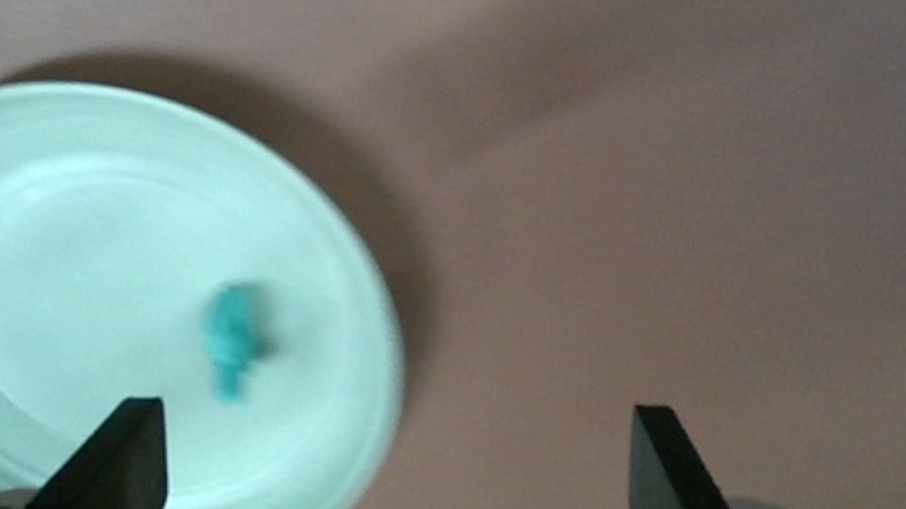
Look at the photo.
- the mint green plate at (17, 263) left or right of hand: left
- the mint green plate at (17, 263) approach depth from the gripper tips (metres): 0.111
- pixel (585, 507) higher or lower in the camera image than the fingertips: lower
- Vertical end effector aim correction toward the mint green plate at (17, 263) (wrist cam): up
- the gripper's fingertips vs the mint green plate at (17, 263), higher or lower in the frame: lower
